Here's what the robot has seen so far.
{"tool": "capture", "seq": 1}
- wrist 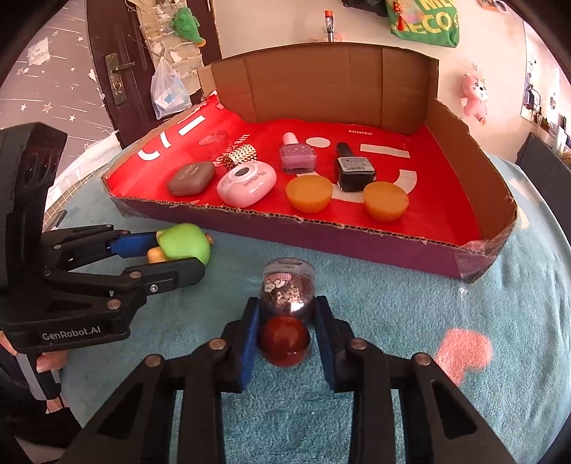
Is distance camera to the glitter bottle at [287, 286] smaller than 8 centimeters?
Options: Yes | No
No
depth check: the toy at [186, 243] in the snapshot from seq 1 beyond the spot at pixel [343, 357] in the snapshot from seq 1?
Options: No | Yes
Yes
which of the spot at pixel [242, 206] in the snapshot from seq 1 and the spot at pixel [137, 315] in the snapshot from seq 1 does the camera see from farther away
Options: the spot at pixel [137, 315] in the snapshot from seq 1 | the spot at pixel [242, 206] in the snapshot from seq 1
the spot at pixel [242, 206] in the snapshot from seq 1
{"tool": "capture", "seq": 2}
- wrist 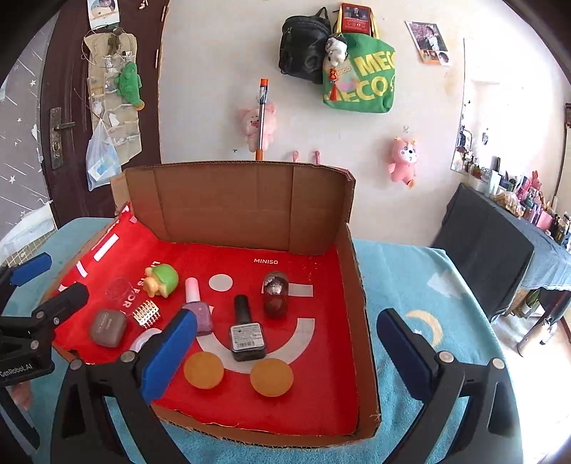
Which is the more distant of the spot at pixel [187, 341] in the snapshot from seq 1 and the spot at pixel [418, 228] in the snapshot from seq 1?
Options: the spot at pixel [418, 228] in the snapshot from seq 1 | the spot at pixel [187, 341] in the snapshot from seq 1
the spot at pixel [418, 228] in the snapshot from seq 1
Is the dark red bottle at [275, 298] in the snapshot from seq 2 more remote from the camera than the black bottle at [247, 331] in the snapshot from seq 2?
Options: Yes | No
Yes
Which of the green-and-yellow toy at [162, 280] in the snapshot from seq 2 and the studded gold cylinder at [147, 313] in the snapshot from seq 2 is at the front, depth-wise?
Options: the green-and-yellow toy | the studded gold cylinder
the studded gold cylinder
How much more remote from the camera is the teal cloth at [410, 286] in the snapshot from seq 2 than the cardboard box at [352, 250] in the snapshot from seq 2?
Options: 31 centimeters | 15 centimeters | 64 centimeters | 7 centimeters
7 centimeters
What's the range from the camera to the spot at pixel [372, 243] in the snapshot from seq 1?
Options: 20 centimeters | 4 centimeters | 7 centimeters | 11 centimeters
11 centimeters
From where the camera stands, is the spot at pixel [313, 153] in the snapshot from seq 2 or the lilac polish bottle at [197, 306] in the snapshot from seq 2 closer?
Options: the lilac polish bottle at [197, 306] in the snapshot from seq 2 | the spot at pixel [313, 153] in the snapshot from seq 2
the lilac polish bottle at [197, 306] in the snapshot from seq 2
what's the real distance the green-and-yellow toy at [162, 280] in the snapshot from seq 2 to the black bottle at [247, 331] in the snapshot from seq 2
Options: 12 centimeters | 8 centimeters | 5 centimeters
12 centimeters
